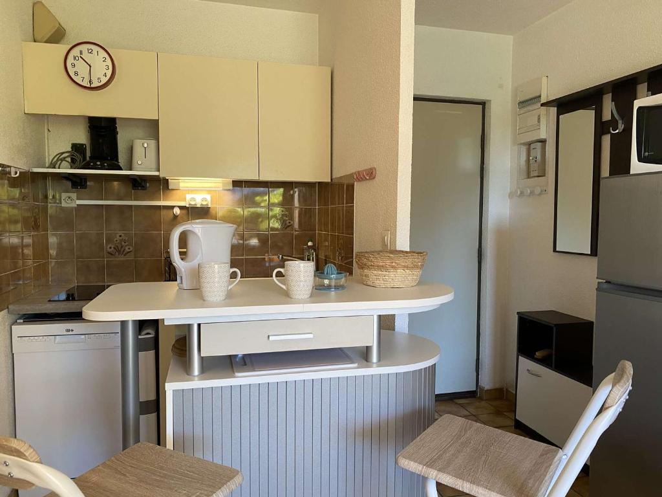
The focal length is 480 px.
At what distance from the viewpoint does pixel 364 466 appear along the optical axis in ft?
5.37

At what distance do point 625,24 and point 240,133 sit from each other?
2.14 meters

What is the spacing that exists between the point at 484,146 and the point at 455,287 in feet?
3.36

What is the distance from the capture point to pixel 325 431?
5.23 ft

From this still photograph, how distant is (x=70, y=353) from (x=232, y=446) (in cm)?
124

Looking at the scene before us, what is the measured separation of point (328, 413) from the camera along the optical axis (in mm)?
1592

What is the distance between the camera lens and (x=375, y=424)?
5.36 feet

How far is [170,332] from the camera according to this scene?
2418 mm

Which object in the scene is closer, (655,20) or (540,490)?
(540,490)

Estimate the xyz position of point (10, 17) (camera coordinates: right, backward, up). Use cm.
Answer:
(-155, -234, 112)

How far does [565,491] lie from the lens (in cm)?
111

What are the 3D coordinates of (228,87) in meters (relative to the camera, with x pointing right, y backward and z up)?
(-0.60, -2.85, 0.94)

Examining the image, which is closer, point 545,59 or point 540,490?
point 540,490

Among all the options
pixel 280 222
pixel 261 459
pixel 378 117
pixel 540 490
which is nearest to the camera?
pixel 540 490

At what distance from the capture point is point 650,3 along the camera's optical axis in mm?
2348

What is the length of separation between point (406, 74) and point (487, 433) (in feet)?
4.68

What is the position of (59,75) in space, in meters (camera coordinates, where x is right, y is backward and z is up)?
(-1.46, -2.61, 0.93)

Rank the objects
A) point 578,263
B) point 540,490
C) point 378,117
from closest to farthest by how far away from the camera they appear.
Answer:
point 540,490 < point 378,117 < point 578,263

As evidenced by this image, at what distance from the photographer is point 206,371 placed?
5.06ft

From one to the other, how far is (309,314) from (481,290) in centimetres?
230

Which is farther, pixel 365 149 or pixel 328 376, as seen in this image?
pixel 365 149

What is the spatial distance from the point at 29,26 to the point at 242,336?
7.54ft

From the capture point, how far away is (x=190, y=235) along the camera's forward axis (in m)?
1.63
